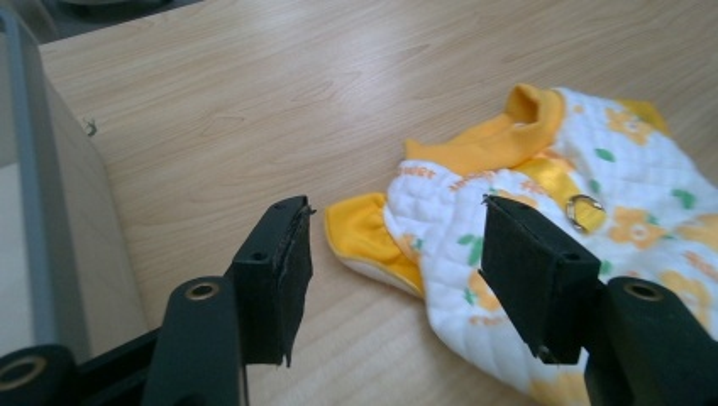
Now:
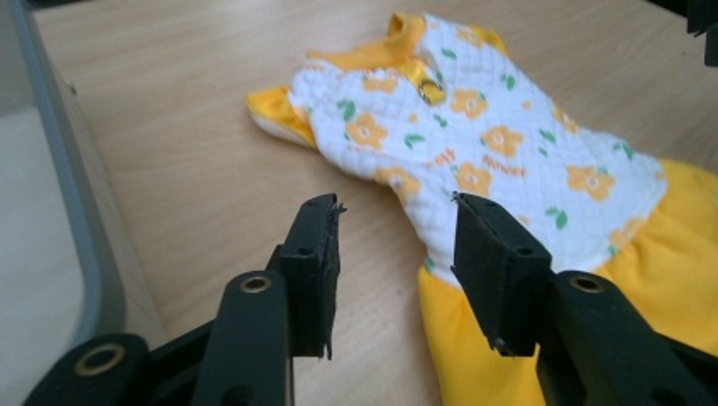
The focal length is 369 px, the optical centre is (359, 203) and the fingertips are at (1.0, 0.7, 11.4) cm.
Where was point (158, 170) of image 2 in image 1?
[180, 223]
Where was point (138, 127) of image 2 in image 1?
[161, 170]
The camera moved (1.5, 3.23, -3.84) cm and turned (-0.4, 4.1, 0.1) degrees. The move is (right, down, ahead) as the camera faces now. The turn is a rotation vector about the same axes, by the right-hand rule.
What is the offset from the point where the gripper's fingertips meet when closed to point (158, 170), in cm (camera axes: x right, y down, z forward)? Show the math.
Same point in image 1: (180, 223)
Lens distortion: small
With the camera's turn undone = (180, 223) rotated by (0.4, -4.1, -0.1) degrees = (146, 221)
Parallax in y = 221 − 170 = 51 px
Pixels from centre = 221 − 203 = 18 px
Depth = (focal length × move down − pixels from centre × move ahead) ÷ parallax = (369 × 3.23 − 18 × (-3.84)) ÷ 51 = (1191.87 − (-69.12)) ÷ 51 = 1260.99 ÷ 51 = 24.7 cm
Right of the camera ≈ -13.6 cm
Down from the camera ≈ -2.3 cm
Offset = (right, down, depth) − fingertips = (-13.6, -2.3, 24.7) − (1.0, 0.7, 11.4) = (-14.6, -3.0, 13.3) cm
Would closing now pinch that exact spot? no
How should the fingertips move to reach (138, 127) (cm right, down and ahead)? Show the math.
Same point in image 1: (161, 170)
Lens distortion: small
With the camera's turn undone = (161, 170) rotated by (0.4, -4.1, -0.1) degrees = (125, 166)
Parallax in y = 166 − 127 = 39 px
Pixels from centre = 166 − 203 = -37 px
Depth = (focal length × move down − pixels from centre × move ahead) ÷ parallax = (369 × 3.23 − (-37) × (-3.84)) ÷ 39 = (1191.87 − 142.08) ÷ 39 = 1049.79 ÷ 39 = 26.9 cm
Right of the camera ≈ -16.3 cm
Down from the camera ≈ -5.6 cm
Offset = (right, down, depth) − fingertips = (-16.3, -5.6, 26.9) − (1.0, 0.7, 11.4) = (-17.3, -6.3, 15.5) cm
Would closing now pinch that exact spot? no
